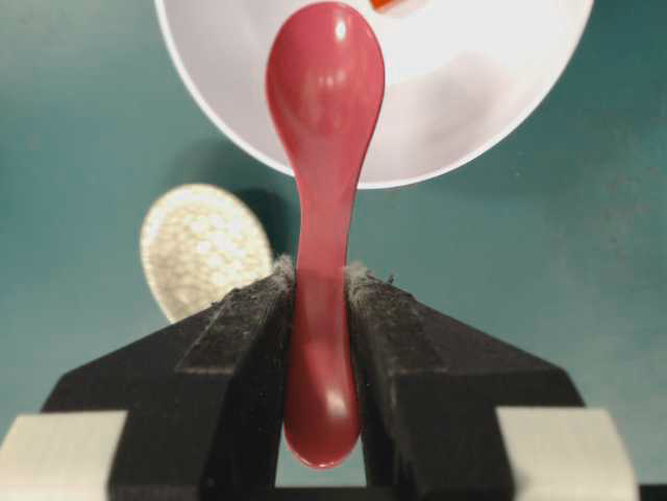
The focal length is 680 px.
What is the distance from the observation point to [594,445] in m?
0.073

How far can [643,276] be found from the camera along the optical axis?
29.8cm

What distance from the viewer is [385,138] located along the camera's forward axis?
27.3cm

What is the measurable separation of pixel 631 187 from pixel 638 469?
133 mm

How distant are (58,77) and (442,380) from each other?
317mm

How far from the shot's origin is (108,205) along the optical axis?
1.153 feet

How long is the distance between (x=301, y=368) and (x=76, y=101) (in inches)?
9.81

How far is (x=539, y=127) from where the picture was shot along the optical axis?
29.4 centimetres

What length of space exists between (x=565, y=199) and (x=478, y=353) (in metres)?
0.224

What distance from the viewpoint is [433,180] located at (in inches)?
12.17

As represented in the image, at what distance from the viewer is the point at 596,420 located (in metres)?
0.076

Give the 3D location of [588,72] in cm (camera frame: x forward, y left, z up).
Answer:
(28.4, -10.9, 7.9)

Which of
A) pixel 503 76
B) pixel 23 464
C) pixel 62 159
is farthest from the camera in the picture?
pixel 62 159

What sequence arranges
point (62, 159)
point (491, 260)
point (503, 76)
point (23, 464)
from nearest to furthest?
point (23, 464) < point (503, 76) < point (491, 260) < point (62, 159)

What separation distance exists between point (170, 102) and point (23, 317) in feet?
0.502

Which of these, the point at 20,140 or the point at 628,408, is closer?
the point at 628,408

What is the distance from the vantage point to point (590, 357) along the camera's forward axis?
1.021 ft

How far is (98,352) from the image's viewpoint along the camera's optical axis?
0.374 meters

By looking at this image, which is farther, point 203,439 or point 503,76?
point 503,76

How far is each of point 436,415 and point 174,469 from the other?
0.029 meters

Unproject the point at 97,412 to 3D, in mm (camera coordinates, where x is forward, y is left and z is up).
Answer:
(77, 26, -17)

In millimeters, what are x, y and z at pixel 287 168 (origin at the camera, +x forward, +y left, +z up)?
(251, 15, 34)

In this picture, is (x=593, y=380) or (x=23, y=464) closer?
(x=23, y=464)
